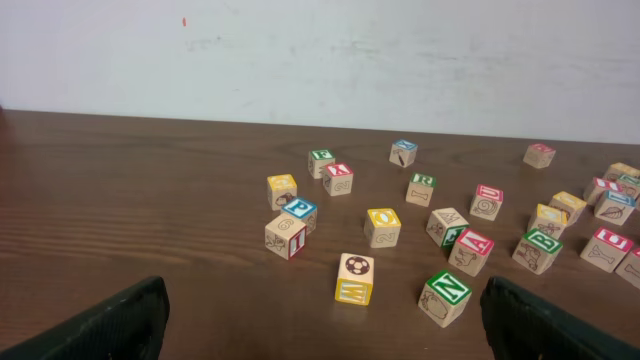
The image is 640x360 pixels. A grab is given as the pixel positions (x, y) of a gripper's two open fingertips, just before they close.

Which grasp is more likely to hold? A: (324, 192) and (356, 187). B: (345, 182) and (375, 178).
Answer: A

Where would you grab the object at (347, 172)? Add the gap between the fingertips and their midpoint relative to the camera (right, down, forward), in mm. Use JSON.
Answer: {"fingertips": [[318, 187], [355, 182]], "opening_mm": 53, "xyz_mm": [19, 7, 435]}

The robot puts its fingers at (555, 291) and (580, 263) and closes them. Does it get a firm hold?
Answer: No

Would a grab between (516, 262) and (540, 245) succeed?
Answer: Yes

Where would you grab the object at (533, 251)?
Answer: [[506, 241], [563, 274]]

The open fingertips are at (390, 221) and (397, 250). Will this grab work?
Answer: Yes

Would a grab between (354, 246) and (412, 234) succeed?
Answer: Yes

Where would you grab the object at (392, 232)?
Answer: [[357, 235], [402, 233]]

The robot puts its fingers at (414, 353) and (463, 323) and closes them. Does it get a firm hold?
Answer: No

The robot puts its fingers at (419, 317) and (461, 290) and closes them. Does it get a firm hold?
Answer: Yes

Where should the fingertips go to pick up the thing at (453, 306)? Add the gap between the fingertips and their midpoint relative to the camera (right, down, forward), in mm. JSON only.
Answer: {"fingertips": [[417, 283], [466, 330]], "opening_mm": 55, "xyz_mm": [103, 110, 283]}

